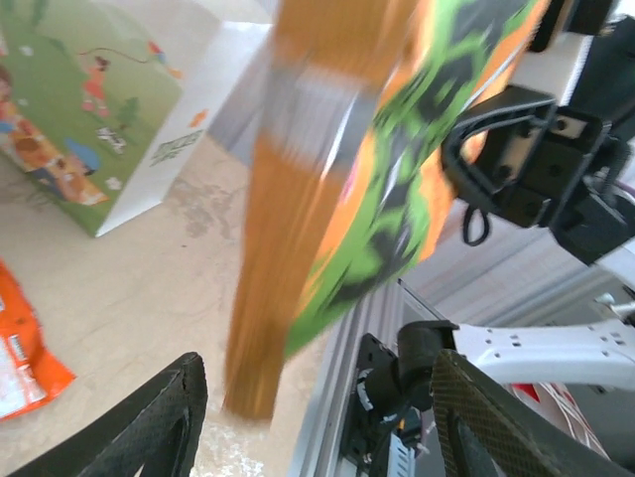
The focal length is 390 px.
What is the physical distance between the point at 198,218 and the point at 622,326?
517 millimetres

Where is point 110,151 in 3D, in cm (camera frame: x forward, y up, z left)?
(34.3, 7.5, 18.1)

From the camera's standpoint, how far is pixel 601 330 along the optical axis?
0.412m

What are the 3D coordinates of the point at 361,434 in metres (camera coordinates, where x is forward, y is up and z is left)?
(0.472, -0.244, -0.059)

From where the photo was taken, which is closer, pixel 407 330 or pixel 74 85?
pixel 74 85

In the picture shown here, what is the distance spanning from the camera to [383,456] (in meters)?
0.471

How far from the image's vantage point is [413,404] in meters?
0.468

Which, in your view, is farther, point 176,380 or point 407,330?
point 407,330

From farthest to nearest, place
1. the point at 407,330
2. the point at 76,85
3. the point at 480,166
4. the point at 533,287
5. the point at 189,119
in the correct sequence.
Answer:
the point at 533,287 > the point at 407,330 > the point at 189,119 > the point at 76,85 > the point at 480,166

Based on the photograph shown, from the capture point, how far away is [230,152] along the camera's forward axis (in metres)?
0.679

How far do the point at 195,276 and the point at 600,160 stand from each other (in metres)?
0.409

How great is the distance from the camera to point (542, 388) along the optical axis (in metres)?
0.721

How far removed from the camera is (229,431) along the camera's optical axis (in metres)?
0.379

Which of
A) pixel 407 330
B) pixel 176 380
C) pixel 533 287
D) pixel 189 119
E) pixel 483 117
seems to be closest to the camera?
pixel 176 380

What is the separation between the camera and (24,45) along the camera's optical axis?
309 millimetres

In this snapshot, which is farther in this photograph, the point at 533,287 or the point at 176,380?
the point at 533,287

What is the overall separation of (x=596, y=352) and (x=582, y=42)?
33.3cm

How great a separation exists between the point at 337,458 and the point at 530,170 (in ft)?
1.262

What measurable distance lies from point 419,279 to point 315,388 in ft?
1.277

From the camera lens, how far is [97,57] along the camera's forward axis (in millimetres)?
296

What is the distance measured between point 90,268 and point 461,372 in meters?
0.399

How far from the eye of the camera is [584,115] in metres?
0.200

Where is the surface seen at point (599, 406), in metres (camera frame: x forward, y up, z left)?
(1.132, -0.505, -0.847)
